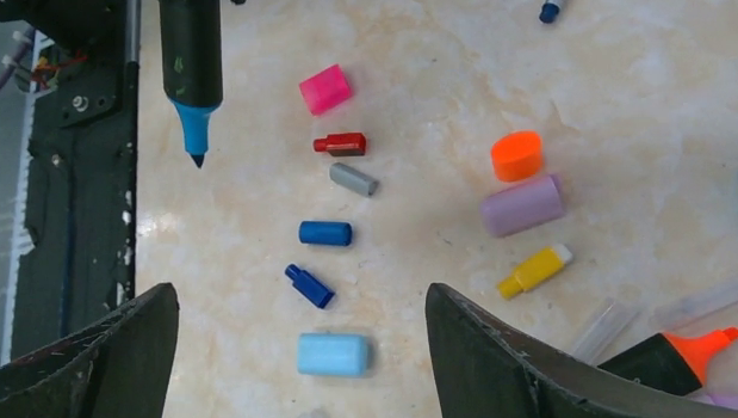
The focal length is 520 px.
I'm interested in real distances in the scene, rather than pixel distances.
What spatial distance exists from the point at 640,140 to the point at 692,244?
60 millimetres

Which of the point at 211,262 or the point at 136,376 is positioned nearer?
the point at 136,376

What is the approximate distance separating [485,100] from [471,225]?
0.258ft

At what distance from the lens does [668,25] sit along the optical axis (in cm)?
30.6

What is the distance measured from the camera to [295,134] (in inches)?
14.28

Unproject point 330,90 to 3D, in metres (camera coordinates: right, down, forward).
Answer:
(-0.026, -0.080, 0.349)

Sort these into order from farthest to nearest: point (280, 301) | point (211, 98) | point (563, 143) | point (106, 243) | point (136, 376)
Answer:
point (106, 243) > point (280, 301) > point (563, 143) > point (211, 98) > point (136, 376)

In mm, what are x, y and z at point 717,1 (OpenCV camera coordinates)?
(188, -112, 302)

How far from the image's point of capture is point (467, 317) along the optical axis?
0.118 m

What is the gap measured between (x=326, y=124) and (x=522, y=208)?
0.146m

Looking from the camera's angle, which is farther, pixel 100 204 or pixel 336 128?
pixel 100 204

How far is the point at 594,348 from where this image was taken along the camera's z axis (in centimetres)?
26.5

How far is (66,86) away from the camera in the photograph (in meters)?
0.440

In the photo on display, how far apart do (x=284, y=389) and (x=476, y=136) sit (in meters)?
0.194

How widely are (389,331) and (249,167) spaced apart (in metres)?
0.155

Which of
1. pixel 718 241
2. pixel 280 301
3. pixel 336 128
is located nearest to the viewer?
pixel 718 241

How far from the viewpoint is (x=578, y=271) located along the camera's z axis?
0.925ft

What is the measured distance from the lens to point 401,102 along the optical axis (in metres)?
0.344

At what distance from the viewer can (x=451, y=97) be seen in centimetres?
33.5

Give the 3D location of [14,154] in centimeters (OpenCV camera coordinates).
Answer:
(-32.8, -5.1, 44.6)

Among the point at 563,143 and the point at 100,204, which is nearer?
the point at 563,143

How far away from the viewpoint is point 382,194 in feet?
1.081

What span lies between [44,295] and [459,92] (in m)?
0.349
